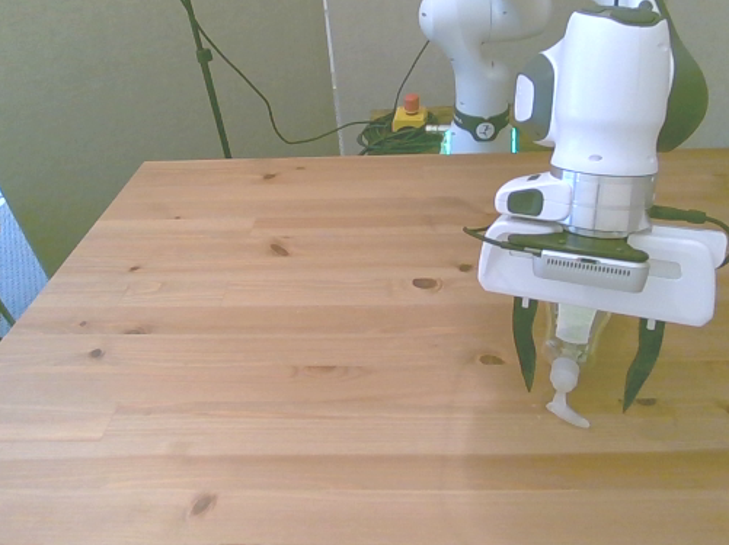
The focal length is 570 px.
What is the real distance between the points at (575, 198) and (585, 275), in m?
0.077
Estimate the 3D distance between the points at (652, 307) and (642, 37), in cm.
22.0
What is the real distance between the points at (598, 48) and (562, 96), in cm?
4.8
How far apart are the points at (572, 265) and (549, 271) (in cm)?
2.1
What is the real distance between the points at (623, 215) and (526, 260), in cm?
9.7
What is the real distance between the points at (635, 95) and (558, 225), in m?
0.127
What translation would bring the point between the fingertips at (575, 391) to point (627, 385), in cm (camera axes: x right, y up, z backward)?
3.7, 1.6, 3.2
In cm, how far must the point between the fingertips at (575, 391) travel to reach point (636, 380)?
6.0
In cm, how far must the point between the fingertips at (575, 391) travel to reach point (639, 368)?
6.8
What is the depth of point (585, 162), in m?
0.454
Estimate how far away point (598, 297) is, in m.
0.495
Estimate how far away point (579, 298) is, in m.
0.502
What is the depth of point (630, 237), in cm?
47.5
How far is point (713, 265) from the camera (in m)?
0.456
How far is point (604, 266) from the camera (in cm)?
48.9
